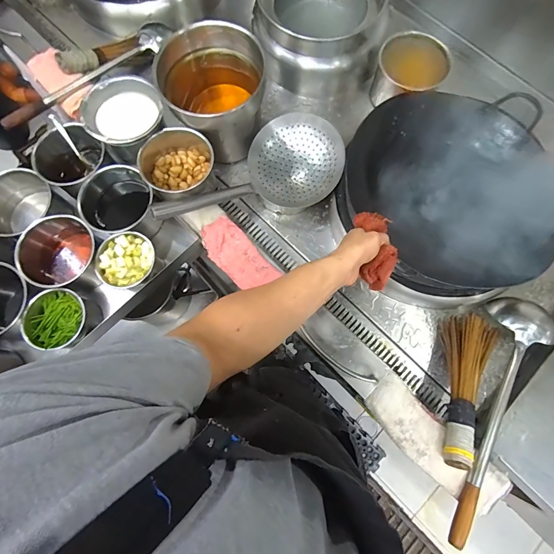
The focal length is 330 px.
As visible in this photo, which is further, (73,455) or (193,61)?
(193,61)

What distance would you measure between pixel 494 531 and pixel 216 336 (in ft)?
5.256

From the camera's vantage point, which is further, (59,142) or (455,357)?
(59,142)

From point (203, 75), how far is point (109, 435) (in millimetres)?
844

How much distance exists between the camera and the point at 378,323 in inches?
30.24

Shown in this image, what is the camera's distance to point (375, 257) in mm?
505

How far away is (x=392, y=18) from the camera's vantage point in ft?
2.982

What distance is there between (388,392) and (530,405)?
302 millimetres

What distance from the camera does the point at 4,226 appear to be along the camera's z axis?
2.363 feet

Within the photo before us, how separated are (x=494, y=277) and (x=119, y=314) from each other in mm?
730

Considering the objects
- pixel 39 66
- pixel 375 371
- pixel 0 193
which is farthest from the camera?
pixel 39 66

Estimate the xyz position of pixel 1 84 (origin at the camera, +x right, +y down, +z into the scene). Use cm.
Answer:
(-135.6, -94.4, 160.0)

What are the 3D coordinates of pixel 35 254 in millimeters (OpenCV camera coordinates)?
(-522, -49, 703)

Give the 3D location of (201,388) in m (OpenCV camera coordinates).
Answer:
(-0.073, 0.108, 0.315)

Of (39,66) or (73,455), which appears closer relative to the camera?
(73,455)

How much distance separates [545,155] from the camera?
27.30 inches

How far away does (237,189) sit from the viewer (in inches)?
30.50

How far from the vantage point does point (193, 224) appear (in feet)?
2.539

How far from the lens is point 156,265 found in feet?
2.310

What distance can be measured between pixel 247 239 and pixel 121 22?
0.912 metres

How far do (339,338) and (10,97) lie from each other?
1.808 m

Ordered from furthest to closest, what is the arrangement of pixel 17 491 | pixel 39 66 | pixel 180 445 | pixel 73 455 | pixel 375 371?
pixel 39 66, pixel 375 371, pixel 180 445, pixel 73 455, pixel 17 491

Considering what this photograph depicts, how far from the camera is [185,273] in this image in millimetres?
1140
